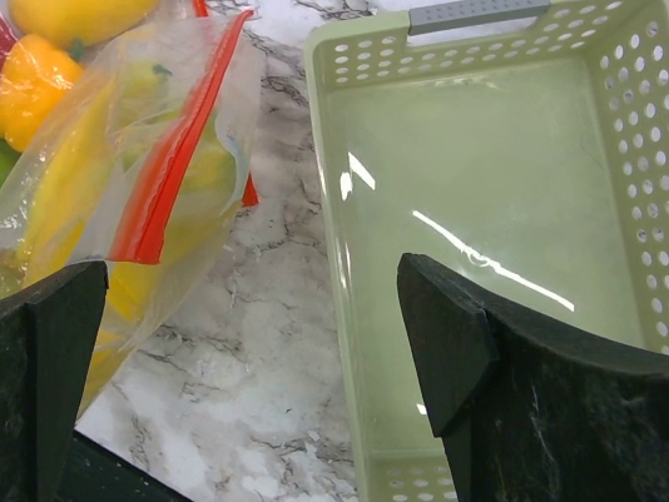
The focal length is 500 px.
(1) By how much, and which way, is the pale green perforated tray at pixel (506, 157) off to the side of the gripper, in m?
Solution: Right 0.176m.
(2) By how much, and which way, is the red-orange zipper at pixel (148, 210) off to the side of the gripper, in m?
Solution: Left 0.028m.
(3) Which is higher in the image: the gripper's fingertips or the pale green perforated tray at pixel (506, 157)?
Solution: The pale green perforated tray at pixel (506, 157).
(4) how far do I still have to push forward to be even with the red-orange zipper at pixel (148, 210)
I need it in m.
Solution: 0.006m.
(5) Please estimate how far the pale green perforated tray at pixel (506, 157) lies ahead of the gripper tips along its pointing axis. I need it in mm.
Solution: 166mm.
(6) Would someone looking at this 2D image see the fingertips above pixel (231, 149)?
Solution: No.
